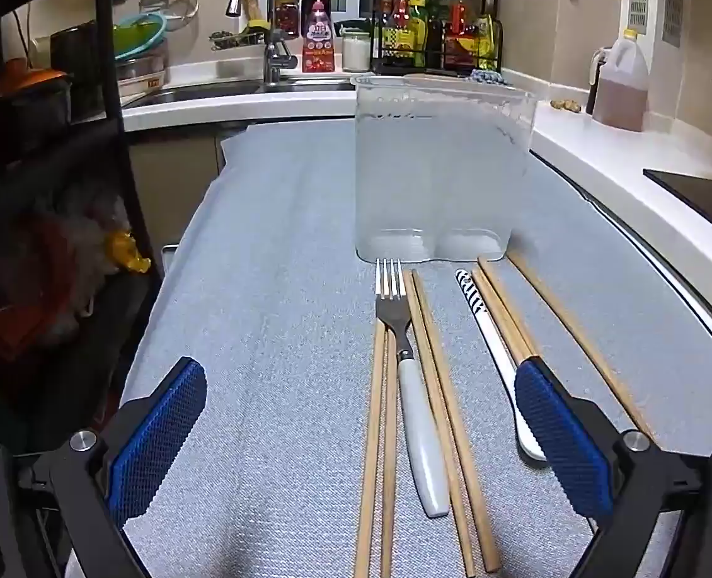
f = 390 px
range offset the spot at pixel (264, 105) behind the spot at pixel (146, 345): 16.3 in
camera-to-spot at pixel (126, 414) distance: 3.1 in
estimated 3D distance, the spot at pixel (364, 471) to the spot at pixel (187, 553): 3.8 in
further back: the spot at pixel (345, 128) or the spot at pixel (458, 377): the spot at pixel (345, 128)
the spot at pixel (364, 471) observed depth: 7.0 in
